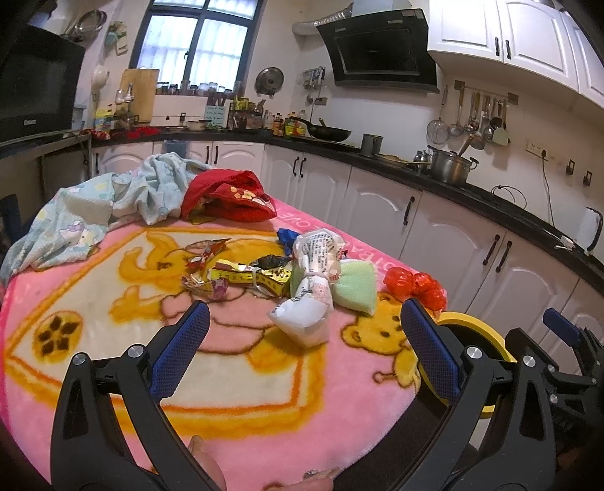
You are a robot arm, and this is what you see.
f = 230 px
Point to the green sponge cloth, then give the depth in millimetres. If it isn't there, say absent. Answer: <357, 285>, 336 mm
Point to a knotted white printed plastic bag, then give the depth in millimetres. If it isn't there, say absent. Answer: <310, 291>, 261 mm
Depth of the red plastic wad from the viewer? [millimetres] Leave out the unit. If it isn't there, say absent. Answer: 370
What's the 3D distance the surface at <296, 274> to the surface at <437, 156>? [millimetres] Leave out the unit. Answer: 1094
